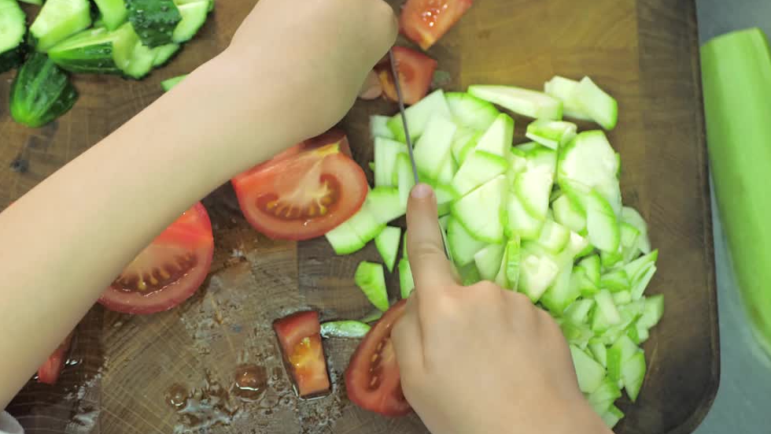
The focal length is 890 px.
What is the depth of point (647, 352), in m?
0.470
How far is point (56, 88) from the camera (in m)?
0.463
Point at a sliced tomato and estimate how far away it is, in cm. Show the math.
Pixel: (303, 189)
Endpoints: (242, 212), (360, 167)
Size in the image = √((360 − 242)² + (212 − 167)²) = 126 px
True size ≈ 6.5 cm
Depth = focal length × true size ÷ size in the image = 890 × 6.5 ÷ 126 = 45.9 cm
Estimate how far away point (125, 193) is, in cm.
36.5
